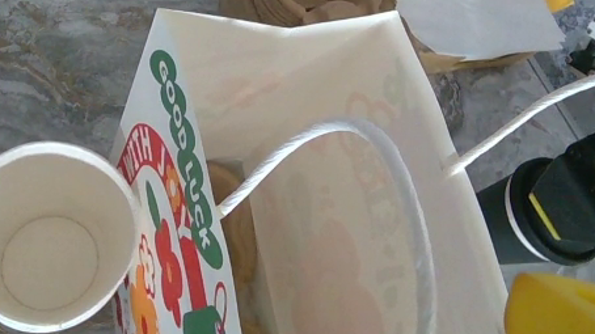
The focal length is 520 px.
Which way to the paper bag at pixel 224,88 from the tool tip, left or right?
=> left
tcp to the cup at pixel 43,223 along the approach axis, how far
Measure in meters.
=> 0.209 meters
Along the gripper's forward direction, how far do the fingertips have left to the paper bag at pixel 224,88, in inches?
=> 6.7 inches
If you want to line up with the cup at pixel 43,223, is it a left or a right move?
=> left
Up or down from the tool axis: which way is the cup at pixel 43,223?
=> down
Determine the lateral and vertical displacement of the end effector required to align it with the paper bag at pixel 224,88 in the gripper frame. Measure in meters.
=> left: 0.010 meters / down: 0.029 meters
